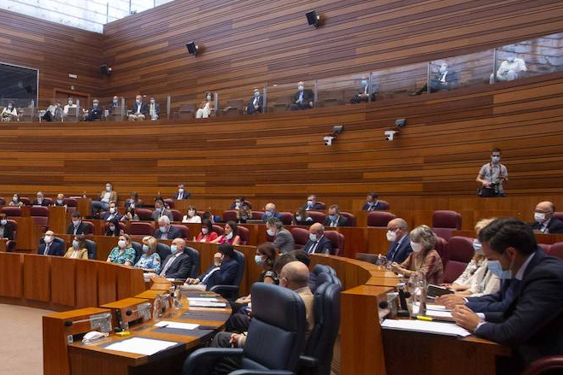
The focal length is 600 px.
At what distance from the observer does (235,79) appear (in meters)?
14.7

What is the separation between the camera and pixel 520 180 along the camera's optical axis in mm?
9099

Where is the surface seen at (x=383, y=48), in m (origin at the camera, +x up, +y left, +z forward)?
(2.73, -1.89, 12.51)

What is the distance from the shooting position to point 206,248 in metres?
7.19

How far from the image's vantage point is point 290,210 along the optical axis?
1150 cm

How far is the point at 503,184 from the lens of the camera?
8.90 m

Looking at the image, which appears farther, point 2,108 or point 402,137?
point 2,108

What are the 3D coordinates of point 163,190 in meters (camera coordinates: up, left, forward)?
(-0.08, 2.65, 13.14)

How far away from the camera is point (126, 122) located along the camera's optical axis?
13626 mm

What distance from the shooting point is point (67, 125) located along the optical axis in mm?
13857

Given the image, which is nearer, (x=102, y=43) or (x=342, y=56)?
(x=342, y=56)

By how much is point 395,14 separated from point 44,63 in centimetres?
995

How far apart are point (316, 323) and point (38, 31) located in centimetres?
1588

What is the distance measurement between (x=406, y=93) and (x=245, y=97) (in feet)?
11.8

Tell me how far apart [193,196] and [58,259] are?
5508mm

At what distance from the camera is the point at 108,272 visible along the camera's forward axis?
6463 mm

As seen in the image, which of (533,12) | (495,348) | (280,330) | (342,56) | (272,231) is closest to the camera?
(495,348)

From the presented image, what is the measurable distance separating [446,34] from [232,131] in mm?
4311

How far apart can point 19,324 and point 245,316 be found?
3650mm

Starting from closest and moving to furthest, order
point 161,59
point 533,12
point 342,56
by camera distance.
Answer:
point 533,12
point 342,56
point 161,59

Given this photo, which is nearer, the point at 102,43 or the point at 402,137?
the point at 402,137

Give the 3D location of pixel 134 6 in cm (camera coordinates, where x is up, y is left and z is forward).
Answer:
(597, 486, 1933)

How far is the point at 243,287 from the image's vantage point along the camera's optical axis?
6987 millimetres
